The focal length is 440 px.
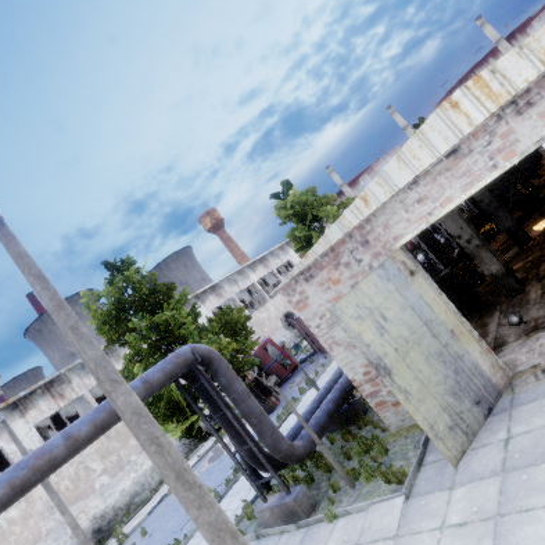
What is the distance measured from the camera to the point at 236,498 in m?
16.3

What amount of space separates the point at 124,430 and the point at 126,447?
110 cm

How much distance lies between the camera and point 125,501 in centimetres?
2688

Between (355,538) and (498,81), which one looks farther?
(355,538)

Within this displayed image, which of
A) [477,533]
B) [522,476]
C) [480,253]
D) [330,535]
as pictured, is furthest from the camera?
[480,253]

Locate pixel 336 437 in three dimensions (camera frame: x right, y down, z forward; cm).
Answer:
(204, 545, 1484)

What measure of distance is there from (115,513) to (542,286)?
25.6m

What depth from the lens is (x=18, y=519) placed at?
22861 millimetres

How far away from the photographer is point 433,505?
8.51 m

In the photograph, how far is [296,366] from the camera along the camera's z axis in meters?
33.5

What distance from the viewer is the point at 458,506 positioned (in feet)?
26.4

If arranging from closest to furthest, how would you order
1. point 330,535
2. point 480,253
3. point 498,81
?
point 498,81 < point 330,535 < point 480,253

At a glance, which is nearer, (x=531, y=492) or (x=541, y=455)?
(x=531, y=492)

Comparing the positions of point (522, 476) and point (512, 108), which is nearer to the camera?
point (522, 476)

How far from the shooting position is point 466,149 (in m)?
9.40

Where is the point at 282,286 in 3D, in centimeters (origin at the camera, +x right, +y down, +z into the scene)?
(23, 41, 1271)

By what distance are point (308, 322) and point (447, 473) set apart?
5.02m

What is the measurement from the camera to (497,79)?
8571 mm

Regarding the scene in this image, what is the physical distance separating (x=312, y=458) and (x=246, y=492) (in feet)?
13.3

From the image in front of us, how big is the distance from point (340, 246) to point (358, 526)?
6300 millimetres

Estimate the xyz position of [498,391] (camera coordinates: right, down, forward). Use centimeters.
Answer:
(488, 261, 1014)

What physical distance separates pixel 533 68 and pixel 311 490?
444 inches

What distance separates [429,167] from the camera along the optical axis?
32.3 feet
